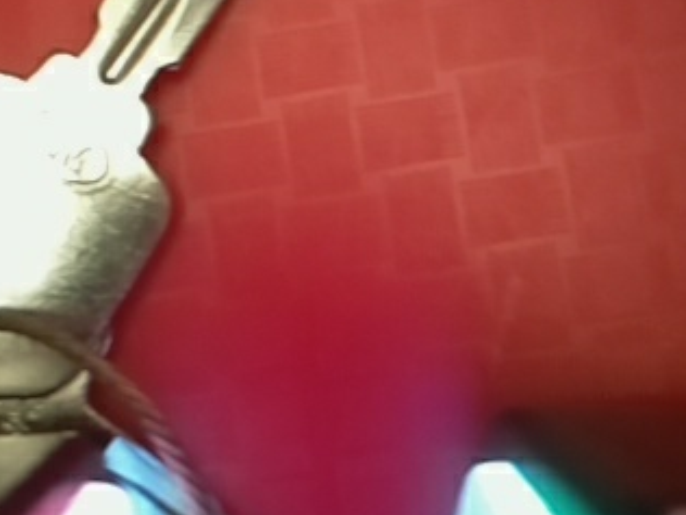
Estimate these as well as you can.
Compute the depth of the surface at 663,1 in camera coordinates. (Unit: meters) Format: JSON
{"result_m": 0.076}
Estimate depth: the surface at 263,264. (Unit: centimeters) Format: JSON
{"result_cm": 7.4}
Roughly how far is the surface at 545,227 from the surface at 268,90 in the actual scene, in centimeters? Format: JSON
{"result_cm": 3.2}
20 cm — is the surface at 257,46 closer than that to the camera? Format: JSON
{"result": true}
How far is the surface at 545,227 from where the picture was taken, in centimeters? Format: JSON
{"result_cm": 7.6}
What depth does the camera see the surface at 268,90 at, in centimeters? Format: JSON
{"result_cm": 7.4}
